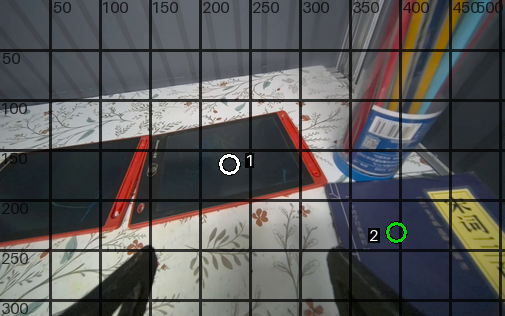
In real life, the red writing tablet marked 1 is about 0.215 m long.
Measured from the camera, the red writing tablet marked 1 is 0.223 m away.
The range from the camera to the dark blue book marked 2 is 0.150 m.
